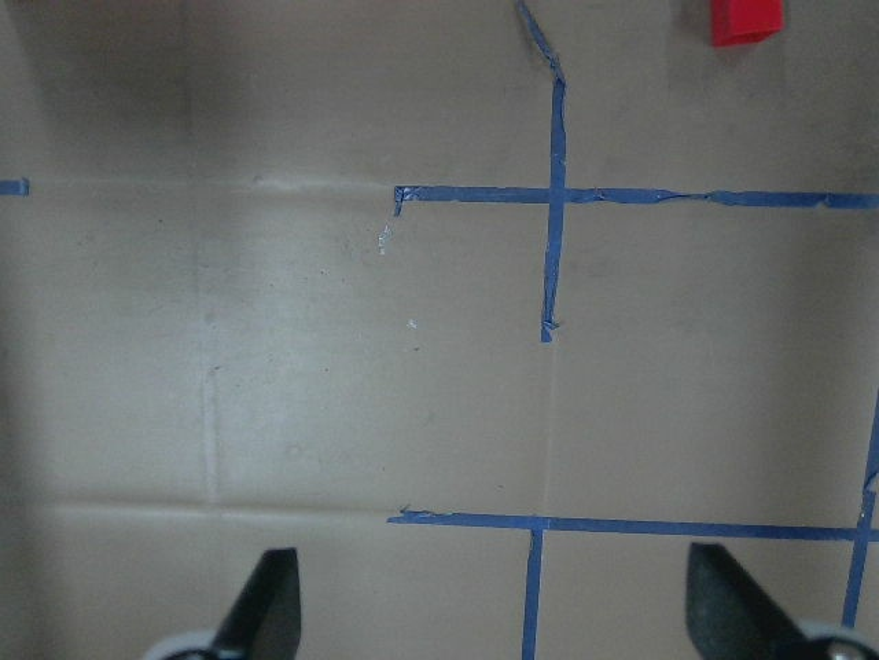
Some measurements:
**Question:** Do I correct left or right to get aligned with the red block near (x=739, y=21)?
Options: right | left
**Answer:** right

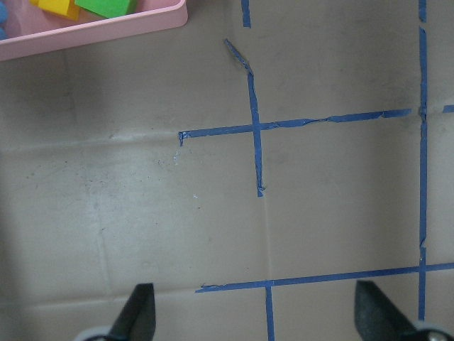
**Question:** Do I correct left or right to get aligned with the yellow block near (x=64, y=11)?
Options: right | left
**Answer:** left

